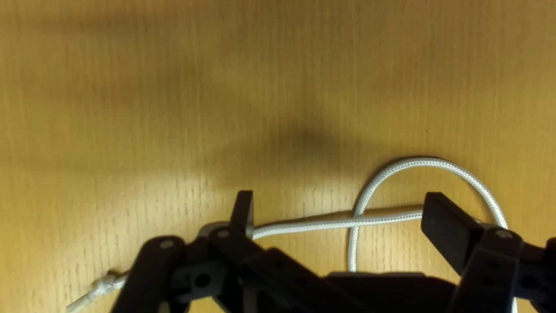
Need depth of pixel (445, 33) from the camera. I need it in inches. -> 8.9
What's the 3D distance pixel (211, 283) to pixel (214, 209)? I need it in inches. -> 4.3
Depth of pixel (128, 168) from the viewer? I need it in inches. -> 8.3
